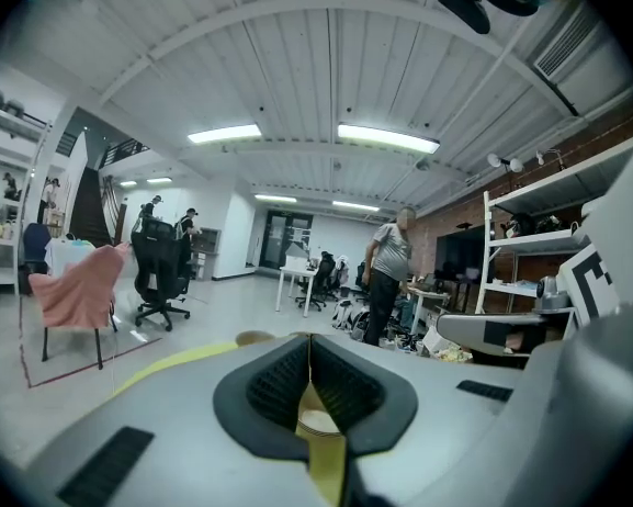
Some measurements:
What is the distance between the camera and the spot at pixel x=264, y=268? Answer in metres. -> 5.617
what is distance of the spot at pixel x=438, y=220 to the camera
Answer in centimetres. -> 342.6
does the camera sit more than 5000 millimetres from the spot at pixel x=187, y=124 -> No
